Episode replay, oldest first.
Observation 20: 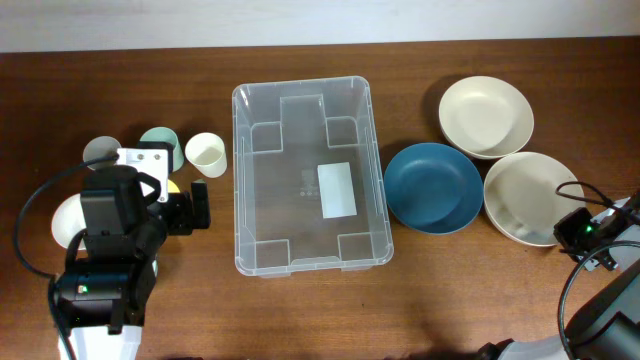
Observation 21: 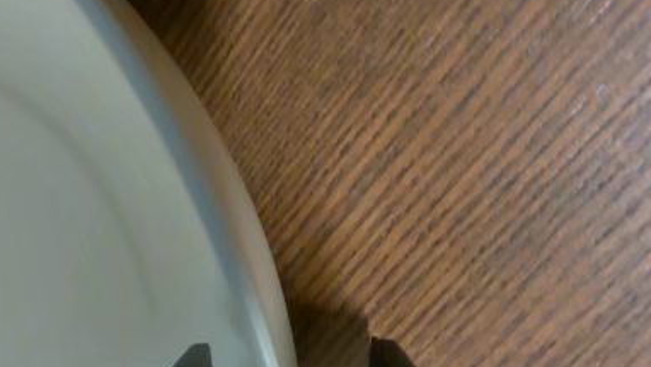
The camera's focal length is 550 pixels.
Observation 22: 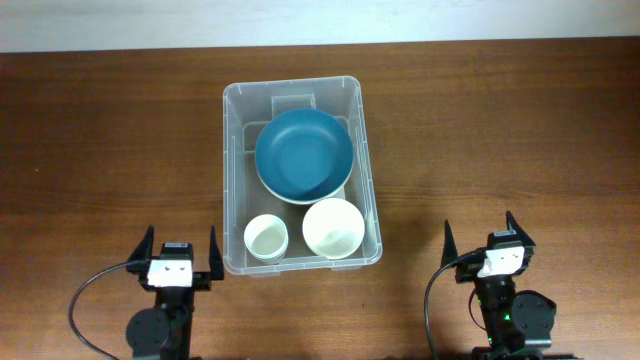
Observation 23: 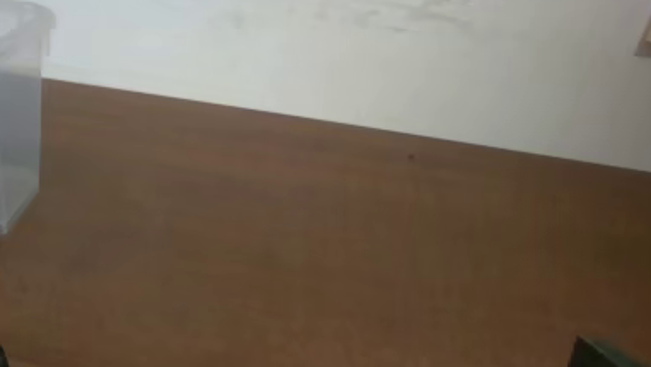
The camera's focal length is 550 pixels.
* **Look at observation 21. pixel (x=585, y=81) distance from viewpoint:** 90 millimetres
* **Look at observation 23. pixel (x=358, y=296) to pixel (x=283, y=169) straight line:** 171 millimetres
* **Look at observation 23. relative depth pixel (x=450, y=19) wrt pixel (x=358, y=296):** 191 millimetres
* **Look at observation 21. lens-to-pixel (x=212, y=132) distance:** 103 millimetres
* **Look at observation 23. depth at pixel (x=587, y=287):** 440 millimetres
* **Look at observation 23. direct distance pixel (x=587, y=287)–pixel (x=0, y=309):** 410 millimetres
